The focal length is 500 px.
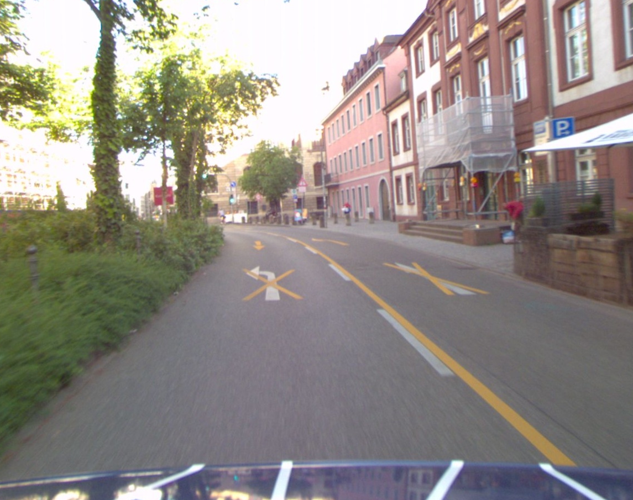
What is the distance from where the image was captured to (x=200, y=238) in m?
14.6

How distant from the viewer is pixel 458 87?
2312cm

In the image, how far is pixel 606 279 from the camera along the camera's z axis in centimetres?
785

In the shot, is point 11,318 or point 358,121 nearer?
point 11,318

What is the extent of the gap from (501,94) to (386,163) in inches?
710

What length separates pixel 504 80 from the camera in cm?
1840

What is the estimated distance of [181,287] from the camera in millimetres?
10389

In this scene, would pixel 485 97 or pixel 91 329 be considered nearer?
pixel 91 329

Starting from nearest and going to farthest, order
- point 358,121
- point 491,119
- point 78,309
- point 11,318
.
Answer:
point 11,318, point 78,309, point 491,119, point 358,121

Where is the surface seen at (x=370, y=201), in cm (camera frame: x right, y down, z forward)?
(435, -416, 4239)

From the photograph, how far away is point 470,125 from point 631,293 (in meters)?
11.2

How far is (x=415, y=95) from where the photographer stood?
29.0 metres

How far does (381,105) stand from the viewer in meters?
37.2

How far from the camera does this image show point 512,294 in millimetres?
9583

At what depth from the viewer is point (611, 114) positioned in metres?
13.4

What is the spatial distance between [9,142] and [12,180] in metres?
4.93

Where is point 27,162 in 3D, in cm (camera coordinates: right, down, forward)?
(-2737, -825, 4538)

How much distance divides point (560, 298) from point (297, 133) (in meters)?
63.6

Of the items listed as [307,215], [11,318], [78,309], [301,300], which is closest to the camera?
[11,318]

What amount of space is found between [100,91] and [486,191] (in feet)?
54.9

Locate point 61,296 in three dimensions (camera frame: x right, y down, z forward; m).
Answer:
(-3.04, 0.54, 5.84)

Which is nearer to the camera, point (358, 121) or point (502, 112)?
point (502, 112)

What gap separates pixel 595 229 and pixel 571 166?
5.92 m
